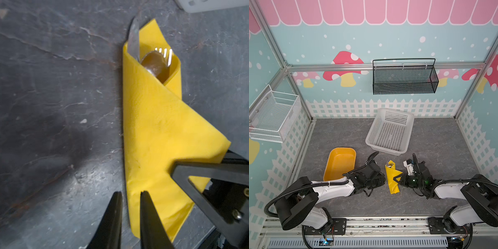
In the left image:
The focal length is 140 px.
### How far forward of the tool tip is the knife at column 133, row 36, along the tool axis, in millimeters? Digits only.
89

